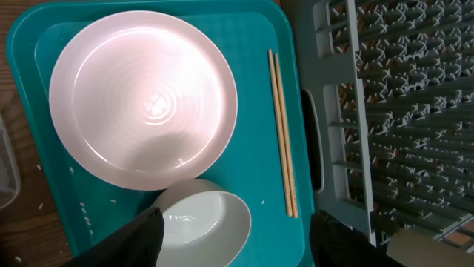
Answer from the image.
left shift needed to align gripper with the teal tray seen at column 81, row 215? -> yes
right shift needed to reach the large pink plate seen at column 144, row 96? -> no
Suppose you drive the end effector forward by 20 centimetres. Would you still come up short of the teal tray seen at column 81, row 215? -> no
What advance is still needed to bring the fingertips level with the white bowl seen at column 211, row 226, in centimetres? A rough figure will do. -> 15 centimetres more.
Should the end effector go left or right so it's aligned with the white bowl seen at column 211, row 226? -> Pretty sure it's left.
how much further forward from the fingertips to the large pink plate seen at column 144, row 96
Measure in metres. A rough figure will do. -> Roughly 0.19 metres ahead of the tips.
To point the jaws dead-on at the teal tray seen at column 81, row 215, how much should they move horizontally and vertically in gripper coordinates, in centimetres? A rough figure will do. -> To center the teal tray seen at column 81, row 215 on the tool axis, the gripper moves 17 centimetres to the left and 12 centimetres down.
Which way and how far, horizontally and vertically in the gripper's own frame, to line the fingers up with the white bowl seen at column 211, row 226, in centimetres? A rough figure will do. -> The gripper should go 3 centimetres to the left and 17 centimetres down.
